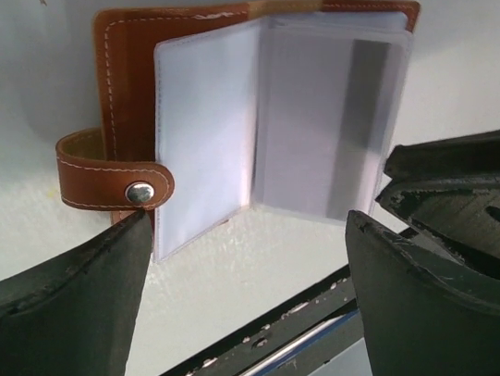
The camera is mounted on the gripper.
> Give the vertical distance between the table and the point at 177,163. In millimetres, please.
The point at 177,163 is 25 mm above the table.
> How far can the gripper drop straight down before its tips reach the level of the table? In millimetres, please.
The tool tip's height over the table is 47 mm.
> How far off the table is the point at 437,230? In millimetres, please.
Measured up from the table, the point at 437,230 is at 85 mm.
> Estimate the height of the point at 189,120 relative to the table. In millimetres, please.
Relative to the table, the height of the point at 189,120 is 22 mm.
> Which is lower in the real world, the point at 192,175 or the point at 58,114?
The one that's lower is the point at 58,114.
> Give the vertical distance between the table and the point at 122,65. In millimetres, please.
Measured up from the table, the point at 122,65 is at 19 mm.
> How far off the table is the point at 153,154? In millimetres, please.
The point at 153,154 is 23 mm above the table.
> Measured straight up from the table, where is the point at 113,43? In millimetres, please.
Measured up from the table, the point at 113,43 is at 17 mm.
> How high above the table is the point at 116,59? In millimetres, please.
Relative to the table, the height of the point at 116,59 is 18 mm.
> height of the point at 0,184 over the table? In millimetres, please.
The point at 0,184 is 0 mm above the table.
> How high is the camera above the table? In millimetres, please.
The lens's height over the table is 143 mm.
